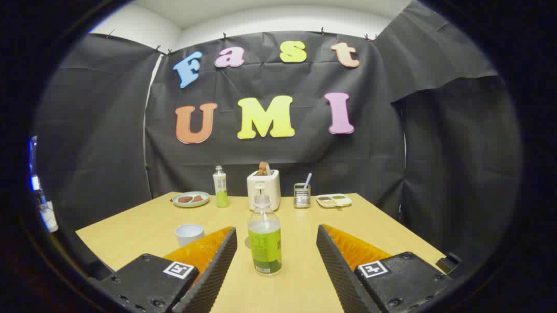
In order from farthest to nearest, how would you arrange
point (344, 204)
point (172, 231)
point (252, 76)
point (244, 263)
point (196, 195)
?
point (252, 76) > point (196, 195) > point (344, 204) > point (172, 231) > point (244, 263)

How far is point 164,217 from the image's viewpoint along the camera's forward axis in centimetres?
50.8

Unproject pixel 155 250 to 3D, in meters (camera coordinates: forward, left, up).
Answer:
(0.272, 0.330, -0.282)

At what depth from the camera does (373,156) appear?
906mm

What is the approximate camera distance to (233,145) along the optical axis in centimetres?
96.8

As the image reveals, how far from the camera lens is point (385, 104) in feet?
2.88

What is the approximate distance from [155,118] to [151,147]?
10.00 inches

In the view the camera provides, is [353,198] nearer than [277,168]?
Yes

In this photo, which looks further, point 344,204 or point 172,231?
point 344,204

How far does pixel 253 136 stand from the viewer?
3.180ft

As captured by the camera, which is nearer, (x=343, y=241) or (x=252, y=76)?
(x=343, y=241)

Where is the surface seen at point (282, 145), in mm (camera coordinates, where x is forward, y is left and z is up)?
(960, -25, 72)

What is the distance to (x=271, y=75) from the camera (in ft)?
3.18

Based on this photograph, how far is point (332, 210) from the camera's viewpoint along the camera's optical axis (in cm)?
63.0

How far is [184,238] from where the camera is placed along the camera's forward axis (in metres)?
0.28

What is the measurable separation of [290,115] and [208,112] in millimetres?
530

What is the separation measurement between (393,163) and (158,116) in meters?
1.68

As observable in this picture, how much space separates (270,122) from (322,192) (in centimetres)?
57.0

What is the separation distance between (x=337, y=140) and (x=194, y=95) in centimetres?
101.1

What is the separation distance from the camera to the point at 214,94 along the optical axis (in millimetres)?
979

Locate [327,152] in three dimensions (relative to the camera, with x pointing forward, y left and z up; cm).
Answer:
(94.5, -28.4, 2.9)

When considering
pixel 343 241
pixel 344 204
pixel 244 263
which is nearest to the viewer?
pixel 343 241

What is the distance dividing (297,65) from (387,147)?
852 mm
